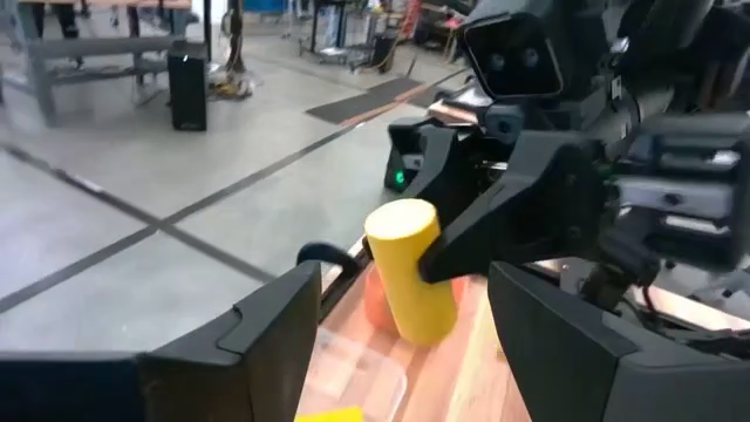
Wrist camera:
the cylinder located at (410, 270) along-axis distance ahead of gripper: 4.3 centimeters.
